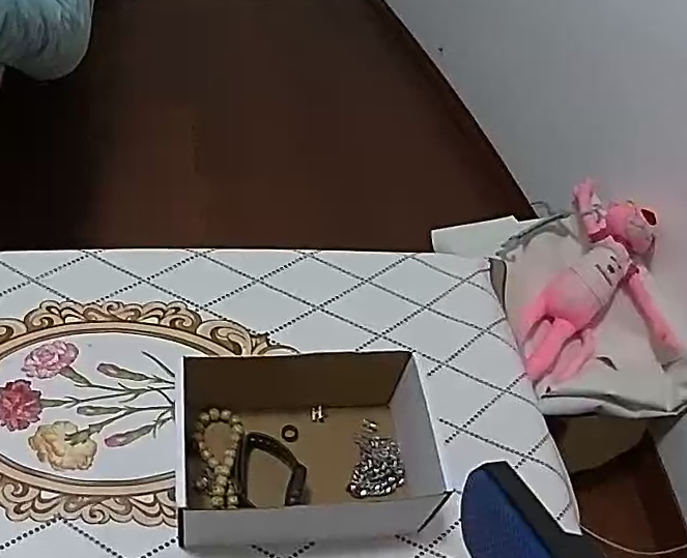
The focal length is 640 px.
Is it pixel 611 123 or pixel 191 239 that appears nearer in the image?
pixel 611 123

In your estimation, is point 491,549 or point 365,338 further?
point 365,338

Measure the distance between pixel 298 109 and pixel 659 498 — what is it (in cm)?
127.2

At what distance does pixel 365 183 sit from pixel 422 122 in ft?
1.230

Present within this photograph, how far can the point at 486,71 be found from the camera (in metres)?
1.540

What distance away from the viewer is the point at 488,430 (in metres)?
0.527

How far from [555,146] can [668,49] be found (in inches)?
15.61

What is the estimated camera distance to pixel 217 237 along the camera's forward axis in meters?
1.258

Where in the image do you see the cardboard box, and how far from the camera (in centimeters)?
(313, 450), 48.0 centimeters

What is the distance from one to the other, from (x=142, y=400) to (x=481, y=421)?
0.285m

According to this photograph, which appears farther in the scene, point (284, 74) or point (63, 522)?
point (284, 74)

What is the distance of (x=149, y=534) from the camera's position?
1.334ft

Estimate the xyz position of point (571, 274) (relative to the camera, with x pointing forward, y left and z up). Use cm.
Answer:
(100.2, -37.8, 0.7)

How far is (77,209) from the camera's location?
1240 mm

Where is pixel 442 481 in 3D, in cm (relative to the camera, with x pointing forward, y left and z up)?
(41.0, -7.1, -13.4)

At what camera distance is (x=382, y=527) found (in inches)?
16.79

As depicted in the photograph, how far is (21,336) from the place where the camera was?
1.629ft

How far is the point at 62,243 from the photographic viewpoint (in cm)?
116.3

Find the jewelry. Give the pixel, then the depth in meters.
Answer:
(374, 467), 0.478 meters
